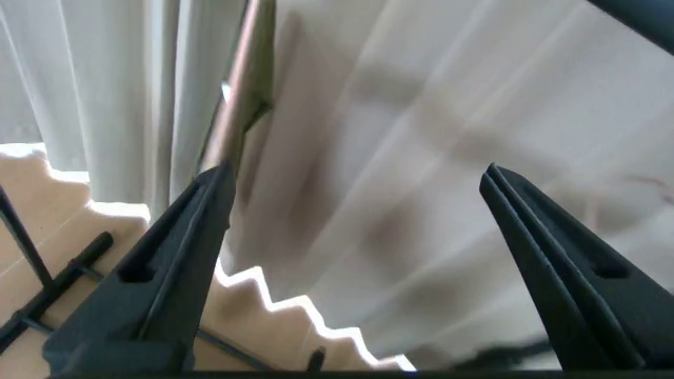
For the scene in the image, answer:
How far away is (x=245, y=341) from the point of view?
0.915 m

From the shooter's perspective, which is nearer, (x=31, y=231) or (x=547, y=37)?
(x=547, y=37)

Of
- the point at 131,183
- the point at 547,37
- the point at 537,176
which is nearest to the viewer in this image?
the point at 547,37

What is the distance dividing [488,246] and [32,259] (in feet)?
3.287

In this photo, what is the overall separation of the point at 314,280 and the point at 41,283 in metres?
0.645

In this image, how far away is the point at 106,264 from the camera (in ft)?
2.861

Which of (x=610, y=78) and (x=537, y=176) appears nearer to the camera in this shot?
(x=610, y=78)

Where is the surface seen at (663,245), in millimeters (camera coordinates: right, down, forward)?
(460, 79, 467)

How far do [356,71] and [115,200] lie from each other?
69.8 centimetres

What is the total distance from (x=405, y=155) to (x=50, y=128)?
68.9 cm

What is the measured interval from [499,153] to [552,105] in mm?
84

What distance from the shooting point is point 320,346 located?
98.5cm

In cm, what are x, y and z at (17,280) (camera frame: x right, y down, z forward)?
(-73.4, 21.2, 77.9)

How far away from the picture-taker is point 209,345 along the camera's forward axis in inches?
34.47

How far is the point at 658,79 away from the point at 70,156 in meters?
0.961

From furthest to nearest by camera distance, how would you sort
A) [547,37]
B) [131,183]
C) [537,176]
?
[131,183], [537,176], [547,37]

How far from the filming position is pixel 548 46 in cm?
32.0

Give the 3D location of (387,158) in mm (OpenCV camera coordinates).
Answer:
(76, -45, 492)

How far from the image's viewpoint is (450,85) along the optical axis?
38.1cm

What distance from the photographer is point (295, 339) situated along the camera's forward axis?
0.968 meters

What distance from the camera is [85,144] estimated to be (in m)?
0.651

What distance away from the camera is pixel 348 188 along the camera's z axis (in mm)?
569
